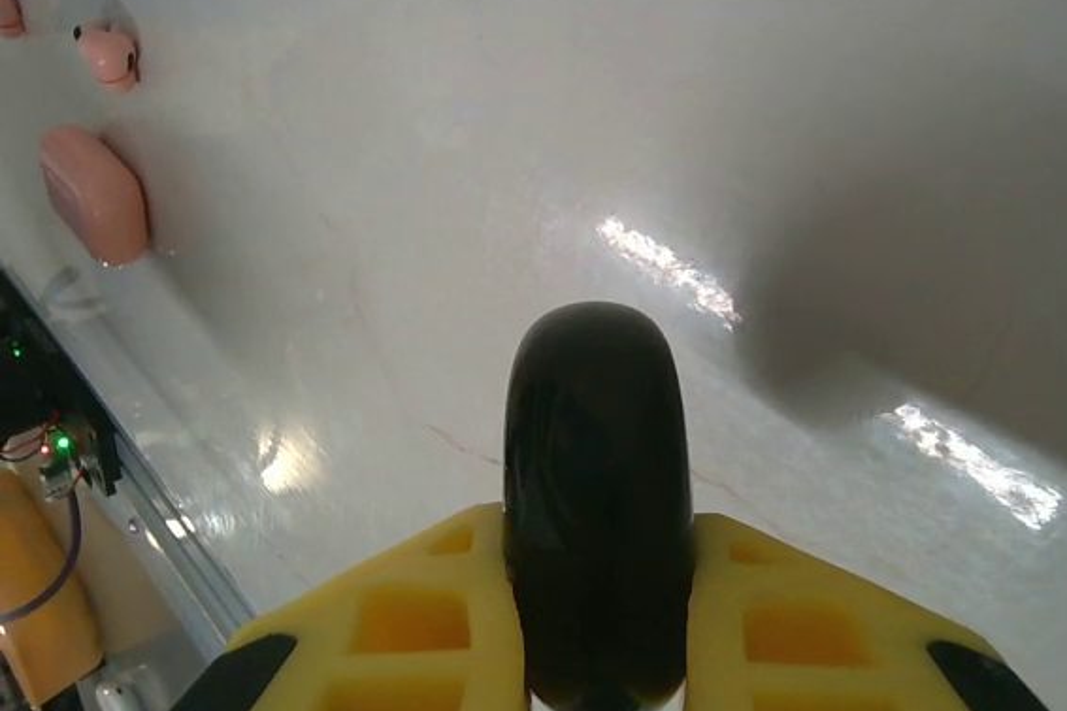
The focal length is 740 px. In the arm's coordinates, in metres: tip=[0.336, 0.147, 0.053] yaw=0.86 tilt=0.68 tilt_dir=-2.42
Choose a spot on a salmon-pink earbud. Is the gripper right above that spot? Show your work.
Salmon-pink earbud: at (106, 51)
Going straight down, the gripper lands at: (769, 415)
Offset right in the picture ≈ -0.239 m
Offset up in the picture ≈ 0.048 m
Picture right, in the arm's axes = (cos(yaw), sin(yaw)) = (cos(0.86), sin(0.86)) = (0.652, 0.758)
Picture up, in the arm's axes = (-sin(yaw), cos(yaw)) = (-0.758, 0.652)
Move = offset right * picture right + offset up * picture up = -0.239 * (0.652, 0.758) + 0.048 * (-0.758, 0.652) = (-0.192, -0.150) m
Target = tip + move = (0.336, 0.147) + (-0.192, -0.150) = (0.144, -0.003) m
Length of the move = sqrt((-0.192)^2 + (-0.150)^2) = 0.244 m
Lined up (within 0.02 m)? 0.244 >= 0.02, so no
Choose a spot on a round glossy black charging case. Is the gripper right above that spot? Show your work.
Round glossy black charging case: at (594, 461)
Going straight down, the gripper lands at: (769, 415)
Offset right in the picture ≈ 0.006 m, after correcting for the viewing angle (in raw pixels, the point is left of the landing spot)
Offset up in the picture ≈ 0.022 m, after correcting for the viewing angle (in raw pixels, the point is below the landing spot)
Picture right, in the arm's axes = (cos(yaw), sin(yaw)) = (cos(0.86), sin(0.86)) = (0.652, 0.758)
Picture up, in the arm's axes = (-sin(yaw), cos(yaw)) = (-0.758, 0.652)
Move = offset right * picture right + offset up * picture up = 0.006 * (0.652, 0.758) + 0.022 * (-0.758, 0.652) = (-0.013, 0.019) m
Target = tip + move = (0.336, 0.147) + (-0.013, 0.019) = (0.323, 0.166) m
Length of the move = sqrt((-0.013)^2 + 0.019^2) = 0.023 m
Lined up (within 0.02 m)? 0.023 >= 0.02, so no
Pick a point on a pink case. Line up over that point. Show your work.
Pink case: at (93, 193)
Going straight down, the gripper lands at: (769, 415)
Offset right in the picture ≈ -0.270 m
Offset up in the picture ≈ -0.004 m
Picture right, in the arm's axes = (cos(yaw), sin(yaw)) = (cos(0.86), sin(0.86)) = (0.652, 0.758)
Picture up, in the arm's axes = (-sin(yaw), cos(yaw)) = (-0.758, 0.652)
Move = offset right * picture right + offset up * picture up = -0.270 * (0.652, 0.758) + (-0.004) * (-0.758, 0.652) = (-0.173, -0.207) m
Target = tip + move = (0.336, 0.147) + (-0.173, -0.207) = (0.163, -0.060) m
Length of the move = sqrt((-0.173)^2 + (-0.207)^2) = 0.270 m
Lined up already (within 0.02 m)? 0.270 >= 0.02, so no
